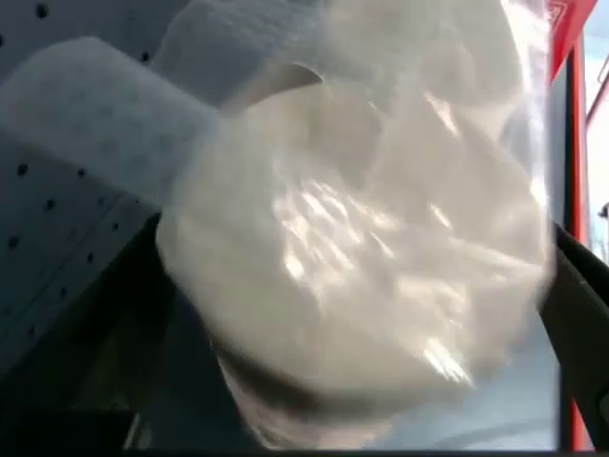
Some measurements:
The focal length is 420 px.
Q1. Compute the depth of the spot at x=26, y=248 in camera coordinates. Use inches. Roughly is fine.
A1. About 9 in.

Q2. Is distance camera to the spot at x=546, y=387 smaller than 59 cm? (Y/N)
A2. Y.

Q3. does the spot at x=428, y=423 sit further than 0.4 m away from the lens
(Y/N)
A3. N.

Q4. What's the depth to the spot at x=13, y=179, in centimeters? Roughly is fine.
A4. About 20 cm.

